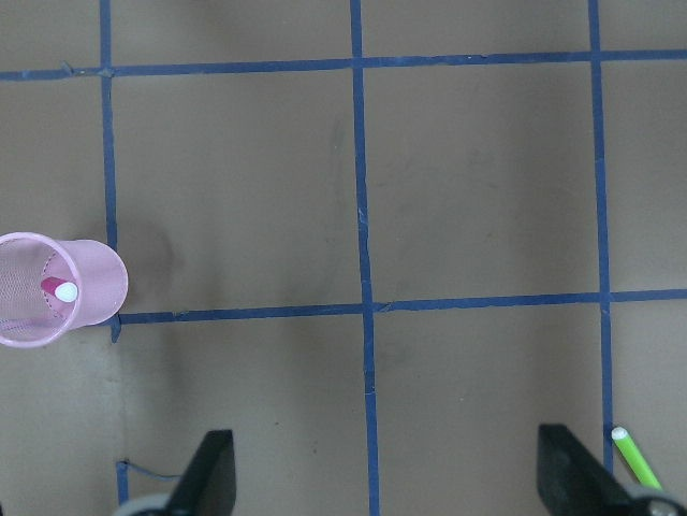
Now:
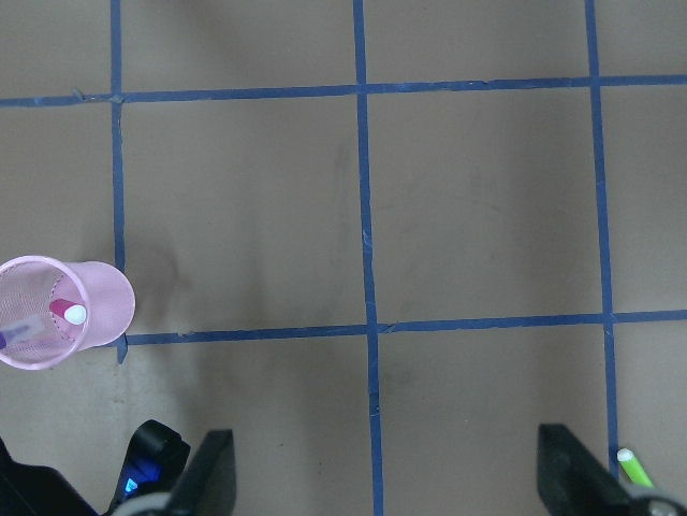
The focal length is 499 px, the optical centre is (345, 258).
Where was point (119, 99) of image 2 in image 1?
[109, 73]
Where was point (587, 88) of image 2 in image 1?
[588, 63]
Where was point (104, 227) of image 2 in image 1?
[96, 204]
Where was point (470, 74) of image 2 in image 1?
[469, 48]
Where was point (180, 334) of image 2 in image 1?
[174, 313]
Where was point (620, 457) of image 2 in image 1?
[615, 435]
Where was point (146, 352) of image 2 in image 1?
[140, 331]
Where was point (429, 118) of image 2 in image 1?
[427, 94]
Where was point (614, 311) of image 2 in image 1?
[611, 290]
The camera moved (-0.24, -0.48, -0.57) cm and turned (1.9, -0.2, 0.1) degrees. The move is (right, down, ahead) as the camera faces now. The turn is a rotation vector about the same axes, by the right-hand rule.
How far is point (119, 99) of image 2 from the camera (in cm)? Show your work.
In image 1: (109, 73)
Lens distortion: small
Without the rotation = (109, 73) rotated by (-1.9, 0.2, -0.1) degrees = (114, 92)
Shift in y = 92 - 99 = -7 px, too small to triangulate
Depth: about 49.2 cm
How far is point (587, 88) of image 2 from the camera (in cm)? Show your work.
In image 1: (588, 63)
Lens distortion: small
Without the rotation = (588, 63) rotated by (-1.9, 0.2, -0.1) degrees = (587, 81)
Shift in y = 81 - 88 = -7 px, too small to triangulate
Depth: about 50.2 cm
